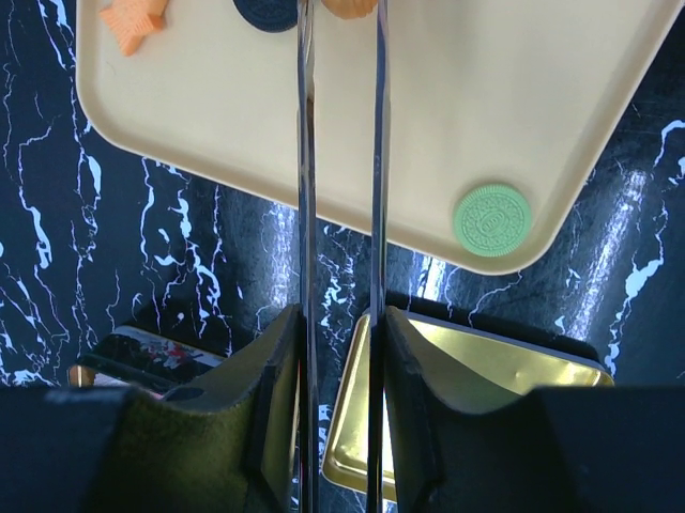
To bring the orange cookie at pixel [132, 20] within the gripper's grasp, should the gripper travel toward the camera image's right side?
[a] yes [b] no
b
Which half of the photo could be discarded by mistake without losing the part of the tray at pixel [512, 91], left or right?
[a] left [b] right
a
